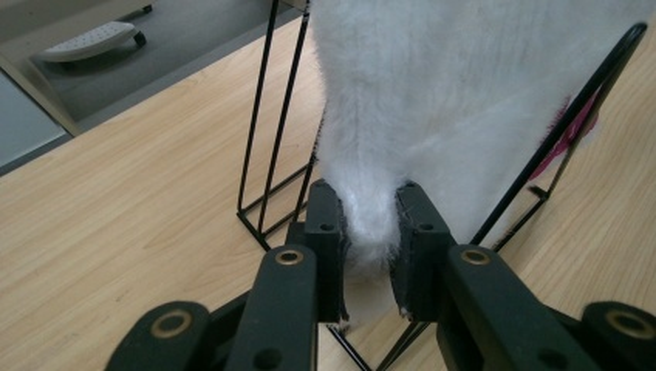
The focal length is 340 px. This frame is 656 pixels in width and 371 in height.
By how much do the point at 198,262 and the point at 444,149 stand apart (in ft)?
0.718

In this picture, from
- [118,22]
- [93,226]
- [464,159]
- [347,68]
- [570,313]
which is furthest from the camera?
[118,22]

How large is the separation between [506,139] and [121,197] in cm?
31.5

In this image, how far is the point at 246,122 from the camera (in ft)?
1.133

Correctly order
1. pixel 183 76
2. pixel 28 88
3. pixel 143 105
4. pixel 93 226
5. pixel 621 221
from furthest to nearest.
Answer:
pixel 183 76, pixel 28 88, pixel 143 105, pixel 93 226, pixel 621 221

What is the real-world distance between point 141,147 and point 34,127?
43.60 inches

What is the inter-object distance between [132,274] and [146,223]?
45 mm

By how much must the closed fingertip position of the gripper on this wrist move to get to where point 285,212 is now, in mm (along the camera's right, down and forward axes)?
(-45, 15, 163)

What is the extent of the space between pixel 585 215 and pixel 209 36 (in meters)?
1.705

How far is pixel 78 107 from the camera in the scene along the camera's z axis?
1.368 m

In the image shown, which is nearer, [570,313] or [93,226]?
[570,313]

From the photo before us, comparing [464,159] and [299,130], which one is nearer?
[464,159]

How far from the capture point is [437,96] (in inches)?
3.51

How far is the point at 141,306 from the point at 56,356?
5.9 cm

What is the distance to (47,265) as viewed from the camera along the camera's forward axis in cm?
26.9

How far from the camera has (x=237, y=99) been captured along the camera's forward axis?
14.54 inches

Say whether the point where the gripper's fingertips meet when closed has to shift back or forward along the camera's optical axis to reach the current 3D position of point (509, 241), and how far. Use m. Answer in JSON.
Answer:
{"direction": "forward", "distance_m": 0.130}

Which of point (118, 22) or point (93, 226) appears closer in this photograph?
point (93, 226)

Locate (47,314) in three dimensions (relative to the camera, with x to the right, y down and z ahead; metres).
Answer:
(-0.207, 0.095, 0.245)

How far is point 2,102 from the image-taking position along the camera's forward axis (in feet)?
3.328

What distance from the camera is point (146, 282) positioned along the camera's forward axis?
0.828 ft

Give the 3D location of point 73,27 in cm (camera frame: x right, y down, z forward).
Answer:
(-80.4, -50.1, 105.0)

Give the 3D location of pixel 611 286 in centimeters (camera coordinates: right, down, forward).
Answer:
(18.6, 6.6, 21.8)

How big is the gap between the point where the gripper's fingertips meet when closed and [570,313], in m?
0.188

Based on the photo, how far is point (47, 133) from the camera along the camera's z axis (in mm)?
1140

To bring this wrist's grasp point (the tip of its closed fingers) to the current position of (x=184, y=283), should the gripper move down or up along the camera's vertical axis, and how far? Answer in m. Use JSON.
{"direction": "down", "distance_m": 0.065}

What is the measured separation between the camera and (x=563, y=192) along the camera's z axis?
26.3 cm
